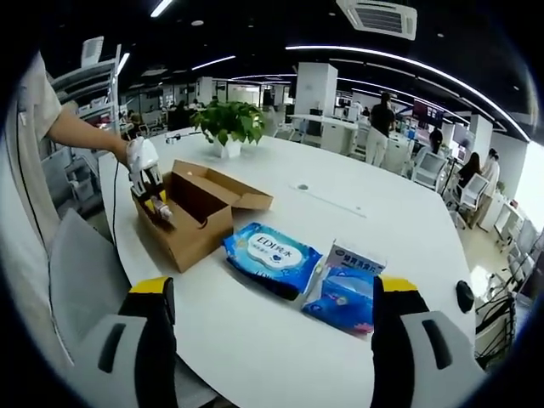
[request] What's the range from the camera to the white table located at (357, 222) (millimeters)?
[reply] about 484 mm
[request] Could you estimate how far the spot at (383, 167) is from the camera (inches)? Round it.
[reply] about 100 in
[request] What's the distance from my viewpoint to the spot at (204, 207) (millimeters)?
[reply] about 427 mm
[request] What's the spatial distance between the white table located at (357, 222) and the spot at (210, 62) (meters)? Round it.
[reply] about 6.58 m
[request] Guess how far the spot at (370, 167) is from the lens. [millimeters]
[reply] about 924 mm
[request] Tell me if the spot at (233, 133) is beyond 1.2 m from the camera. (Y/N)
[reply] N
